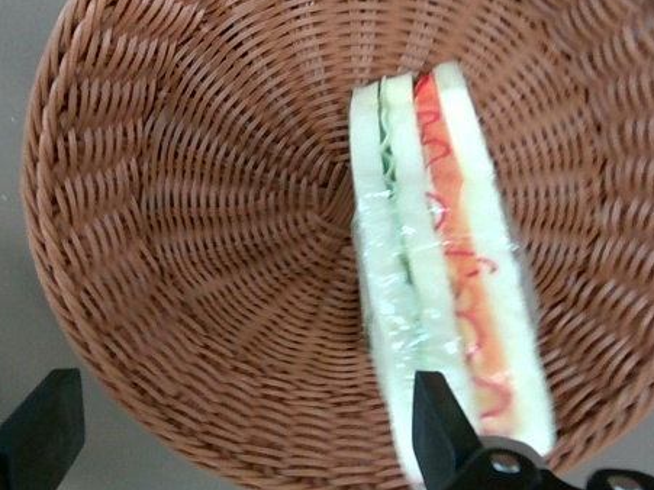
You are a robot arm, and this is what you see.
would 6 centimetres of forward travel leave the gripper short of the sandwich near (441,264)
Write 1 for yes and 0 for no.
0
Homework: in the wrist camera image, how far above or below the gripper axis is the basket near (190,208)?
up by 2.8 centimetres
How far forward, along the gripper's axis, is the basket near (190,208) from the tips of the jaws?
roughly 12.4 centimetres
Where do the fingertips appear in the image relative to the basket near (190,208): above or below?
below
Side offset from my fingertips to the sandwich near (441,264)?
right by 6.4 centimetres
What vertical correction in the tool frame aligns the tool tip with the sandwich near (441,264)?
up by 2.4 centimetres
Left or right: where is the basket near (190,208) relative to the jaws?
left
